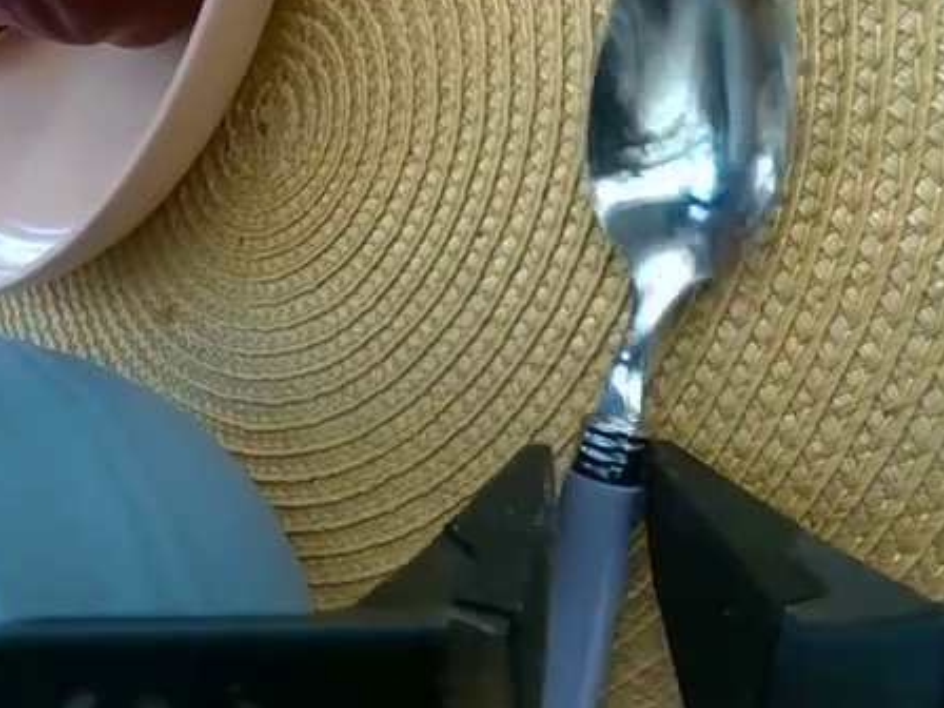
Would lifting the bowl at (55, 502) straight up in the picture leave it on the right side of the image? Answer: no
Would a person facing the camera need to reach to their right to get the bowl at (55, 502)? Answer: yes
